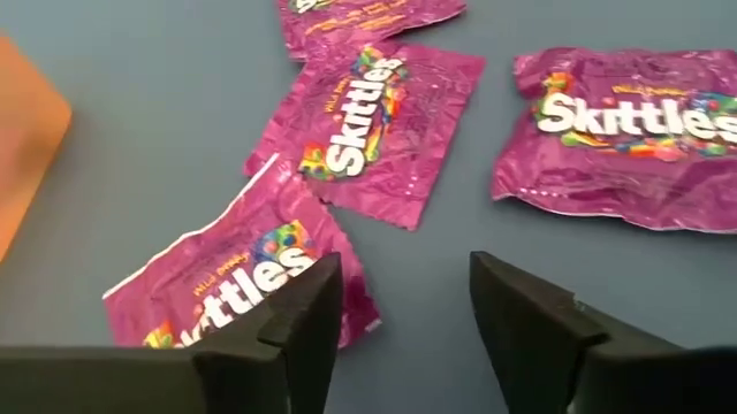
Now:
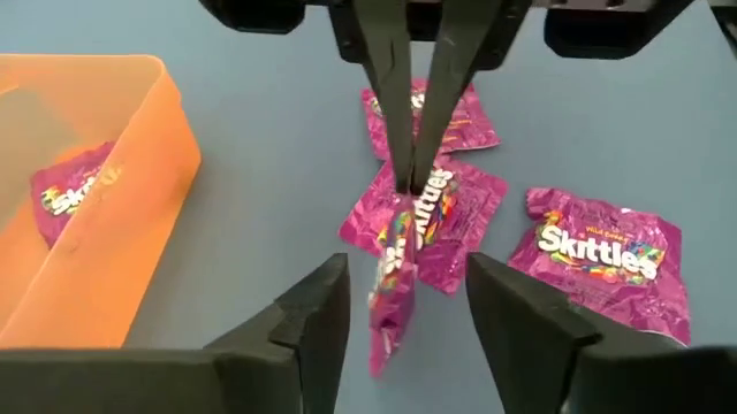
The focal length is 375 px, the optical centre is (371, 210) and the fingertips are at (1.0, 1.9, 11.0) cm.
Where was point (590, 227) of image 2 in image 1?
[619, 85]
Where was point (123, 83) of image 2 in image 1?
out of view
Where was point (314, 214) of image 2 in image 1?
[212, 153]
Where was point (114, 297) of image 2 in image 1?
out of view
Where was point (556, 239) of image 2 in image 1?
[567, 112]
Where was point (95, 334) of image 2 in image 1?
out of view
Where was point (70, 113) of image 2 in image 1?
out of view
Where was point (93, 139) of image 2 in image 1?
out of view
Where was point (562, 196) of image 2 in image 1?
[568, 51]
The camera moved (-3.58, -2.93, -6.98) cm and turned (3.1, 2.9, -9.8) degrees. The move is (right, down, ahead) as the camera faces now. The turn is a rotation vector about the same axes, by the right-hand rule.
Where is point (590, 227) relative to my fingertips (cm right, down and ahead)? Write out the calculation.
Match in image 1: (619, 85)
Lens distortion: small
Without the rotation = (619, 85) rotated by (-3.1, -2.9, 9.8) degrees = (605, 151)
Shift in y = 151 - 227 = -76 px
Pixels from centre = 151 - 210 = -59 px
Depth = (focal length × move down - pixels from centre × move ahead) / shift = (375 × (-2.93) - (-59) × (-6.98)) / (-76) = (-1098.75 - 411.82) / (-76) = -1510.57 / (-76) = 19.9 cm
Right of the camera = (x - centre x) × depth / focal length = (590 - 371) × 19.9 / 375 = 11.6 cm
Down from the camera = (y - centre y) × depth / focal length = (227 - 210) × 19.9 / 375 = 0.9 cm
From the fingertips = (right, down, depth) - fingertips = (11.6, 0.9, 19.9) - (1.0, 1.9, 11.0) = (10.6, -1.0, 8.9) cm
Would closing now pinch that exact spot? no
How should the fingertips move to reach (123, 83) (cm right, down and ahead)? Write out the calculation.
Match in image 1: out of view, so can't triangulate
Depth by eye ≈ 21.8 cm
Right of the camera ≈ -14.6 cm
Down from the camera ≈ -7.5 cm
From the fingertips = (right, down, depth) - fingertips = (-14.6, -7.5, 21.8) - (1.0, 1.9, 11.0) = (-15.6, -9.4, 10.8) cm
Would closing now pinch that exact spot? no
